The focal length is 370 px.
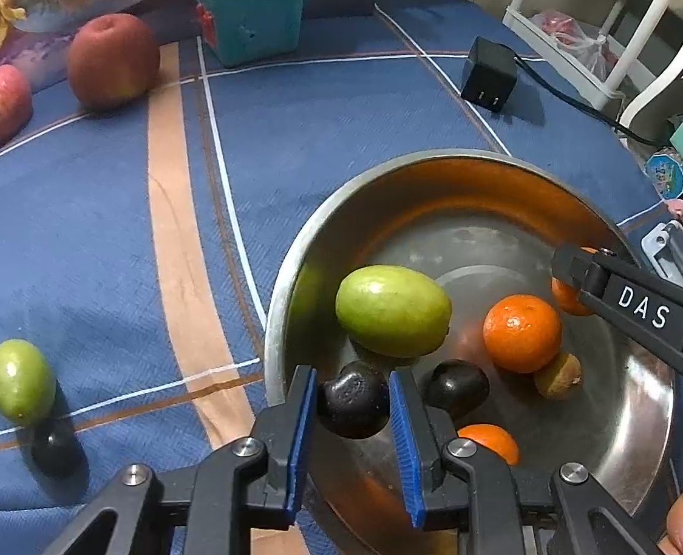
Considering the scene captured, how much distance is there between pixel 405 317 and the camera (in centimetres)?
14.6

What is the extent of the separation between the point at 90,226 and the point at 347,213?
0.149m

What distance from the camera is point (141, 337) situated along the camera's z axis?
0.524 feet

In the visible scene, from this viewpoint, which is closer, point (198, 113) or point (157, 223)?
point (157, 223)

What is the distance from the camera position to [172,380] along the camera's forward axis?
0.154 metres

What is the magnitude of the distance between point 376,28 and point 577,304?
0.316m

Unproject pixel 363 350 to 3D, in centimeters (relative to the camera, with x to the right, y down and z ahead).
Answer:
(1.1, 3.4, 17.3)

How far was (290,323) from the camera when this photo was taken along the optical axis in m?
0.145

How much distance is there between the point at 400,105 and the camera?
25.7cm

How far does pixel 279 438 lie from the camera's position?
0.268 feet

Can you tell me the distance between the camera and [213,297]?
0.569 ft

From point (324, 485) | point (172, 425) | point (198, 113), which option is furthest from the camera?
point (198, 113)

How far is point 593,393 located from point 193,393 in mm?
216

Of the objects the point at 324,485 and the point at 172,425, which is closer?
the point at 324,485

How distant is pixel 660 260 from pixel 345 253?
0.895 feet

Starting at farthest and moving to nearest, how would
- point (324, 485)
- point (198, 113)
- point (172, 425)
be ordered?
point (198, 113) > point (172, 425) > point (324, 485)

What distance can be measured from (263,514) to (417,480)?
0.033m

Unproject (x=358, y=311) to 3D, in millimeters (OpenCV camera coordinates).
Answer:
(7, 14, 151)

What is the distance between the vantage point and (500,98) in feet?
0.851

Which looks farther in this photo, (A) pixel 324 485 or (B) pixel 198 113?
(B) pixel 198 113

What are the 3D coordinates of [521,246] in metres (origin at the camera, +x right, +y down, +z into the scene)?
(0.111, -0.019, 0.210)

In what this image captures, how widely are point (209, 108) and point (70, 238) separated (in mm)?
128

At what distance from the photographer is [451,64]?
30.0 centimetres
